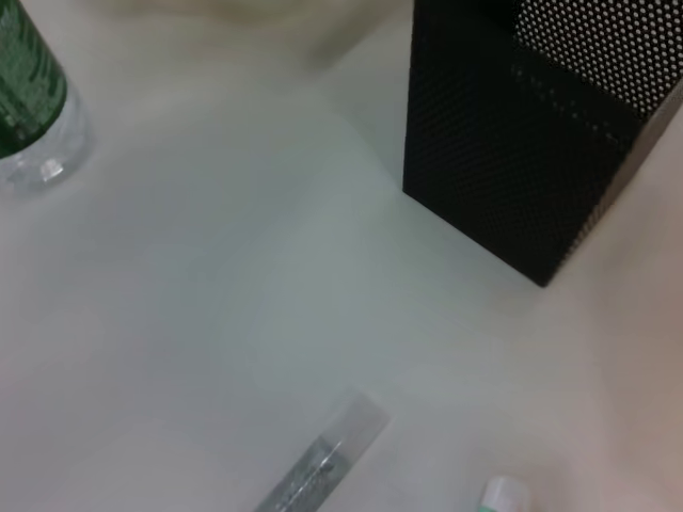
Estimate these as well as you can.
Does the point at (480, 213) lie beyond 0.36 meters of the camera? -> Nope.
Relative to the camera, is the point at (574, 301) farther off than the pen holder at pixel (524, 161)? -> Yep.
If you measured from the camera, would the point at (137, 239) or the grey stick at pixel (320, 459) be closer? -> Of the two, the point at (137, 239) and the grey stick at pixel (320, 459), the one nearest the camera is the grey stick at pixel (320, 459).
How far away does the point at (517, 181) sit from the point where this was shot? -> Measured from the camera, the point at (517, 181) is 0.214 meters away.
